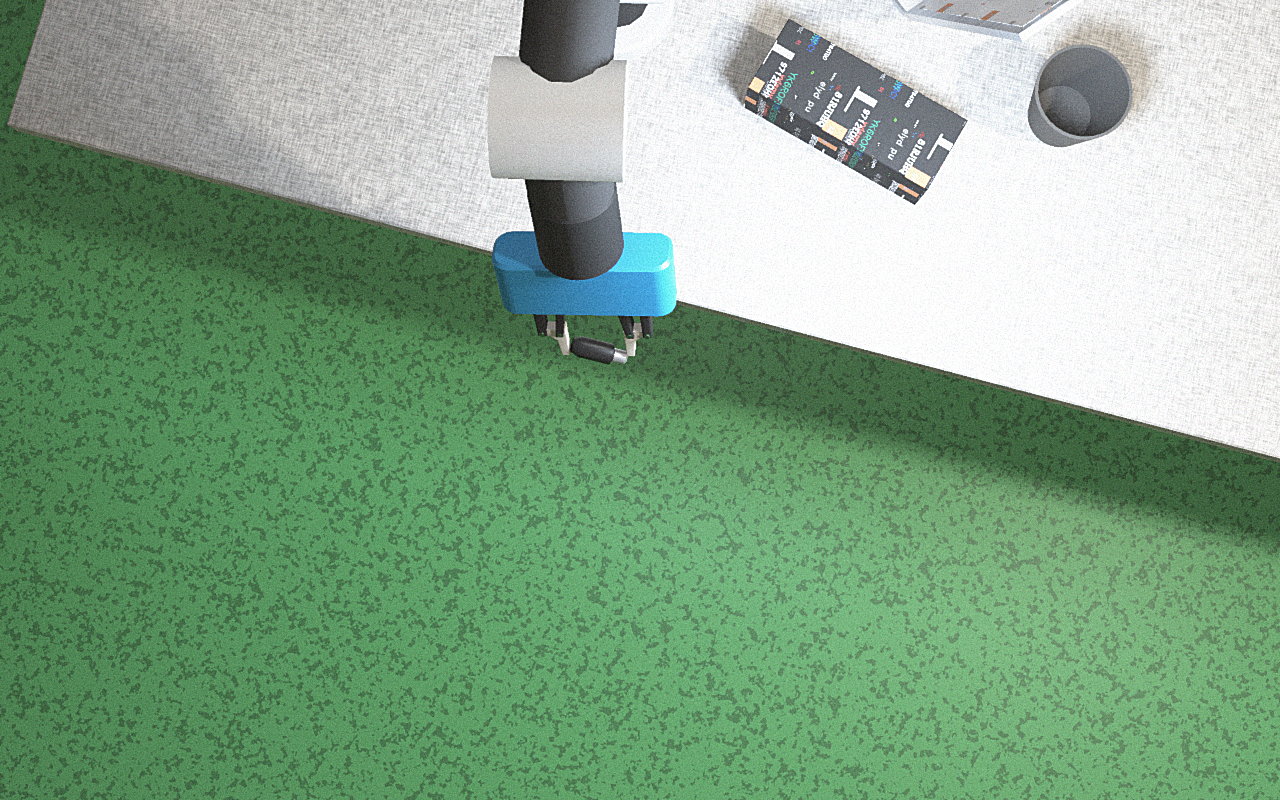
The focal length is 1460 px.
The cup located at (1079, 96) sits 140 cm from the camera.
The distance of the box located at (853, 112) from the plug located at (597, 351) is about 33 cm.
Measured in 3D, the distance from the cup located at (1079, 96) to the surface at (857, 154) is 24 cm.
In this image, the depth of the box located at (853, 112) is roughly 134 cm.
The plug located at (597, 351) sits 126 cm from the camera.
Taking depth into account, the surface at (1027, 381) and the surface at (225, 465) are 134 cm apart.
